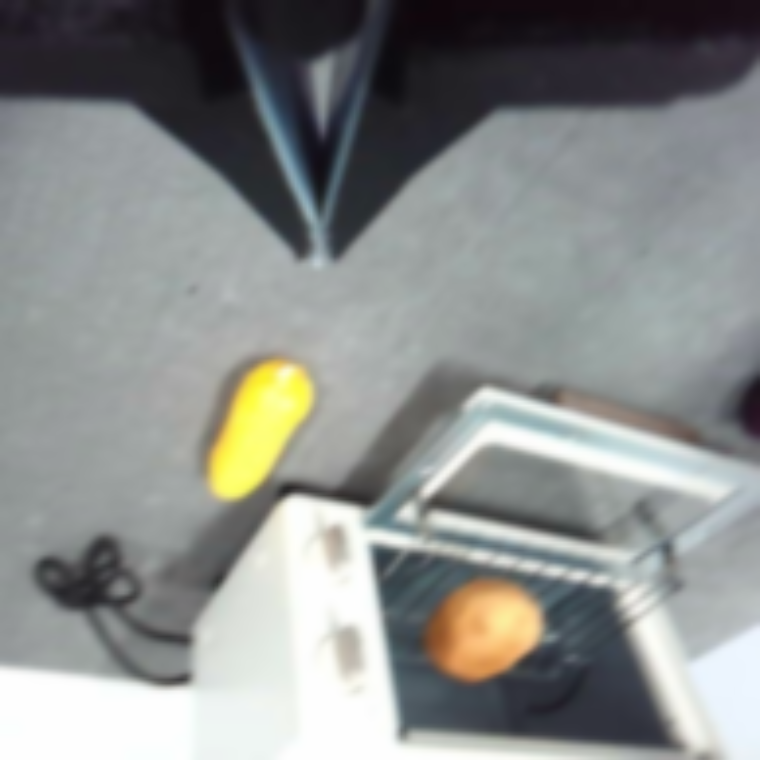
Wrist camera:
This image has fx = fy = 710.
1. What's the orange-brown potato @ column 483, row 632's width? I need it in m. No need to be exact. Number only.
0.09
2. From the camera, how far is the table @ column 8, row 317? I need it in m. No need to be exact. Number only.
0.43
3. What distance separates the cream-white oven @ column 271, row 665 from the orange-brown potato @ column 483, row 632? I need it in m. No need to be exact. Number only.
0.15
